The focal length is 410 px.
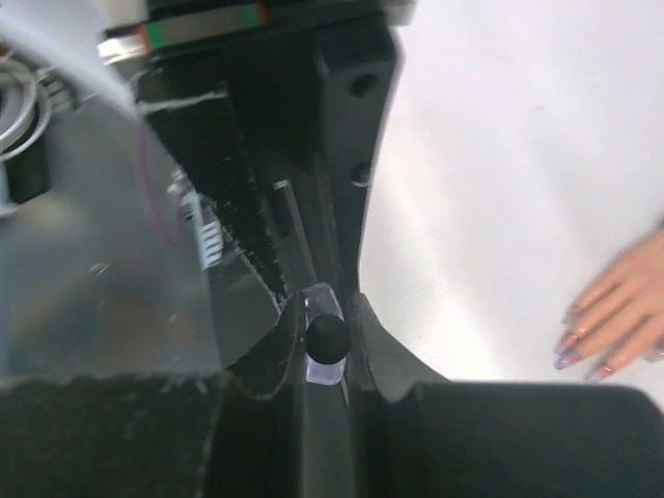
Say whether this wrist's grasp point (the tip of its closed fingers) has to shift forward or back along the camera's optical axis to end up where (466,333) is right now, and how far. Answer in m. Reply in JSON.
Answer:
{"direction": "forward", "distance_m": 0.259}

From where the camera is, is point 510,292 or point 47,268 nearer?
point 510,292

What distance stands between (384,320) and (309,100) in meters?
0.338

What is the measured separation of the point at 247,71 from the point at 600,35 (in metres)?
0.531

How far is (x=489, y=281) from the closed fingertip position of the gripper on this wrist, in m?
0.314

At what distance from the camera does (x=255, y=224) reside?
13.2 cm

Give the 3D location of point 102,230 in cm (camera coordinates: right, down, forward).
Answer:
(-31.7, -3.2, 55.2)

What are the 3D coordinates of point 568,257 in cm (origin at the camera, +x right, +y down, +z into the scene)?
(23.6, 0.4, 40.5)

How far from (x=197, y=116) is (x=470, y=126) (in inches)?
17.30

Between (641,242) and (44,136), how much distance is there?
80.5 cm

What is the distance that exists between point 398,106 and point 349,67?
1.439 feet

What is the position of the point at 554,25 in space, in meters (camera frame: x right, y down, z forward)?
(0.266, -0.276, 0.483)

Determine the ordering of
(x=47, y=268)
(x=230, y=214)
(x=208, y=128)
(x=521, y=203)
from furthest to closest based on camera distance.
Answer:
1. (x=47, y=268)
2. (x=521, y=203)
3. (x=230, y=214)
4. (x=208, y=128)

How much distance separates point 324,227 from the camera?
0.150m

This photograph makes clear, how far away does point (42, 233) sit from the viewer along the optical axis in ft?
1.895

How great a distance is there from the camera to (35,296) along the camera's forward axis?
1.800 feet

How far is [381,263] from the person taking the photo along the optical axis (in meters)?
0.451

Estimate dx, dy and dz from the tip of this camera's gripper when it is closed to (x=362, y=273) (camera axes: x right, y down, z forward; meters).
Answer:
(0.034, 0.004, 0.304)

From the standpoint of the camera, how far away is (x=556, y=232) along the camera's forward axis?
414 millimetres

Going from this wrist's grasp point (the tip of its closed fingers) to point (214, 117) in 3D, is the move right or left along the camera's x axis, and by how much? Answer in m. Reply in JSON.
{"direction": "left", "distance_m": 0.027}

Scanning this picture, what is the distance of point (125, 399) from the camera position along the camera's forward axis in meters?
0.033

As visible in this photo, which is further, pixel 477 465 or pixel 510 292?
pixel 510 292

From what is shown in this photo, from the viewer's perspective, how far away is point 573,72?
18.11 inches

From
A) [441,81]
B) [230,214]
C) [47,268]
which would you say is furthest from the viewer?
[47,268]

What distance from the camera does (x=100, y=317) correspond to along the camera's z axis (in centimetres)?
51.3

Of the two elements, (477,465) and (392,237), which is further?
(392,237)

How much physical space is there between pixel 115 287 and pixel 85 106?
1.040 feet
